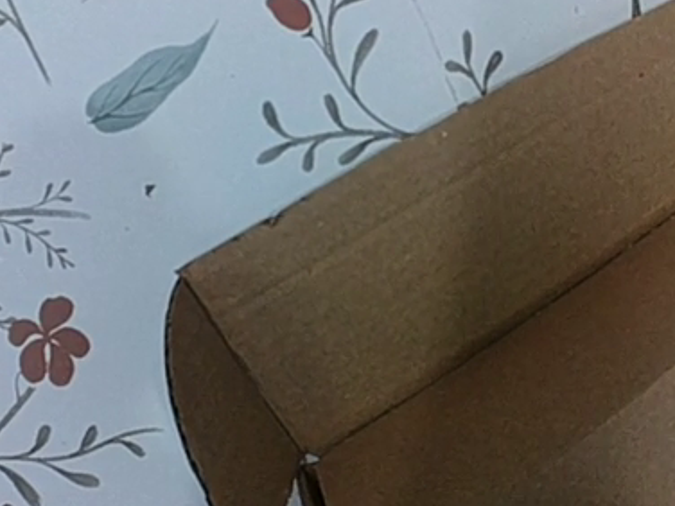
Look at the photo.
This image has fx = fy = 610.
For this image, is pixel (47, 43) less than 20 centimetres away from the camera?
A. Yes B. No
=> A. Yes
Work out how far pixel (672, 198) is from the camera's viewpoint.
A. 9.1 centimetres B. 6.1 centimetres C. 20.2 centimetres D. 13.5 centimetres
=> D. 13.5 centimetres
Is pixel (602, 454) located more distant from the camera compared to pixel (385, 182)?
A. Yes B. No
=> B. No
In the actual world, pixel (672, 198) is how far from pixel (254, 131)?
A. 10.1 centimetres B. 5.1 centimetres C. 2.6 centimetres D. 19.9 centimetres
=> A. 10.1 centimetres
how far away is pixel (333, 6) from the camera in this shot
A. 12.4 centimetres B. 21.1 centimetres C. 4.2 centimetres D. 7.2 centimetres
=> A. 12.4 centimetres
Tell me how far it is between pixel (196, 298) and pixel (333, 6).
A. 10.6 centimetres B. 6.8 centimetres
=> B. 6.8 centimetres
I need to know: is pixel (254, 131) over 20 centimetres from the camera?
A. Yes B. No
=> B. No
